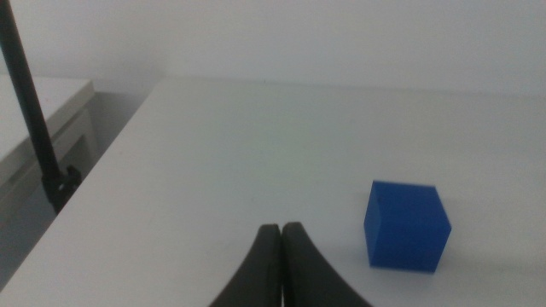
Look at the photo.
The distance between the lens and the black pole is 395 millimeters.
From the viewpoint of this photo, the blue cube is 281 millimeters away.
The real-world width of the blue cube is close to 67 millimeters.
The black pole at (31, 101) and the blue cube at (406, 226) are 376 millimeters apart.
